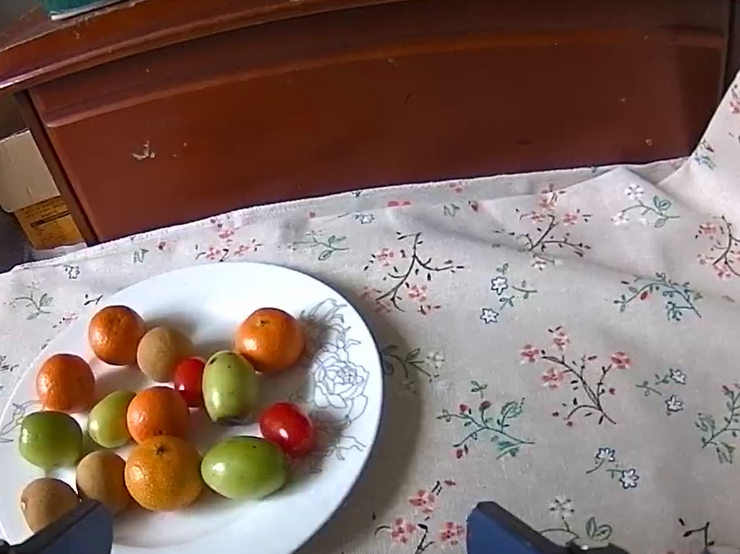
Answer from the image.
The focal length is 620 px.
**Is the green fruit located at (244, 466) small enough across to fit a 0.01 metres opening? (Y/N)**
N

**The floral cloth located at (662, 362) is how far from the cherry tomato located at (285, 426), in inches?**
Close to 7.3 inches.

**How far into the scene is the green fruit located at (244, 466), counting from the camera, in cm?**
25.0 centimetres from the camera.

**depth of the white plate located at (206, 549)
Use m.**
Maybe 0.250 metres.

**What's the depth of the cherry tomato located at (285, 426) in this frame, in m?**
The camera is 0.264 metres from the cherry tomato located at (285, 426).

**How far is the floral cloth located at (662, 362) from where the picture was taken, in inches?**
Estimated at 10.4 inches.

